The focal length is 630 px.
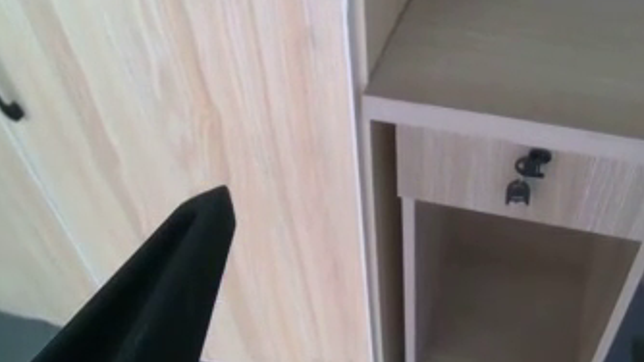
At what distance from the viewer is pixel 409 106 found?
1.798ft

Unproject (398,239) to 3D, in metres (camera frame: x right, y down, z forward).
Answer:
(0.090, 0.071, 0.748)

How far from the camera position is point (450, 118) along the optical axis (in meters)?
0.540

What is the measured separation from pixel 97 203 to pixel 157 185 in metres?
0.101

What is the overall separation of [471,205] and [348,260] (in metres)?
0.168

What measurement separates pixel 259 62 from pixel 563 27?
11.55 inches

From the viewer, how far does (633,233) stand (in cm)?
57.4

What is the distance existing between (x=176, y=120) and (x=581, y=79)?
382mm

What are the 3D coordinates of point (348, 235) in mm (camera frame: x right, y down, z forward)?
(28, 61, 687)

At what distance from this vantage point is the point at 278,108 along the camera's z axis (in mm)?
596

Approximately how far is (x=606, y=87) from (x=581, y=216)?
123 mm

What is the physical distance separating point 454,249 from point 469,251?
0.026 m

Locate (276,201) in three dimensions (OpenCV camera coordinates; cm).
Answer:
(-4.6, 2.3, 68.1)

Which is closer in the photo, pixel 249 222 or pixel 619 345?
pixel 249 222

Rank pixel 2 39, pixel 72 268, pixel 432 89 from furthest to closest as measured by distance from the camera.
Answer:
pixel 72 268
pixel 2 39
pixel 432 89

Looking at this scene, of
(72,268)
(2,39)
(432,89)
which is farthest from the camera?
(72,268)

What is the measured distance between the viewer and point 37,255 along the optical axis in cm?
91.0

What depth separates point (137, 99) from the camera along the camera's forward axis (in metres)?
0.644

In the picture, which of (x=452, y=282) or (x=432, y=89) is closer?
(x=432, y=89)

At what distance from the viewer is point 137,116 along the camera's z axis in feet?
2.160

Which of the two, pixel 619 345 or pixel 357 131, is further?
pixel 619 345

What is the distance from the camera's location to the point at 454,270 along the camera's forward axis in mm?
1002

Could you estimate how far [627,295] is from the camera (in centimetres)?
64.5
